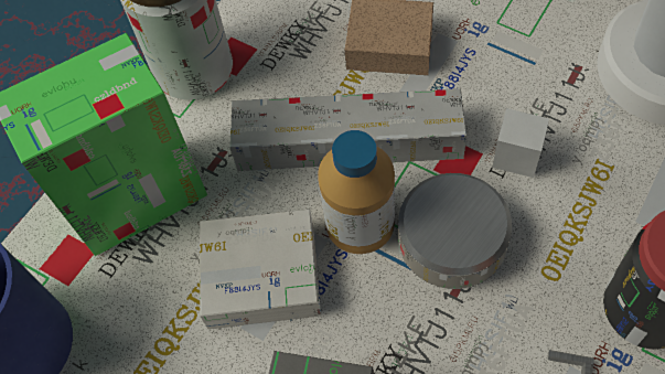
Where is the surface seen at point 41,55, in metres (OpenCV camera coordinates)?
(-0.560, -0.254, 1.630)

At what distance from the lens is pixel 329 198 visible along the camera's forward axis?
0.574 metres

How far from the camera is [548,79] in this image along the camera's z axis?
2.311ft

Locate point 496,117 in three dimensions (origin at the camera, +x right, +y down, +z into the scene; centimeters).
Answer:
(13.9, -5.9, 69.0)

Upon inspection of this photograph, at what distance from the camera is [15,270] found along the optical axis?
0.537 meters

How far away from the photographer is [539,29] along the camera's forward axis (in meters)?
0.731

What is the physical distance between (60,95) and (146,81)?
0.055 m

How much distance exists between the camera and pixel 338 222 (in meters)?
0.599

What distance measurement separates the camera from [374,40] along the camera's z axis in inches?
27.54

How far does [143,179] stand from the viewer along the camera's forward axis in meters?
0.607

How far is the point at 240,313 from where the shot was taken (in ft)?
1.956

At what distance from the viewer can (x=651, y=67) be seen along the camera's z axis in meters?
0.658

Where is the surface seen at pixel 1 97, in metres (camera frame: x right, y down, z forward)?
(-0.214, -0.058, 0.550)
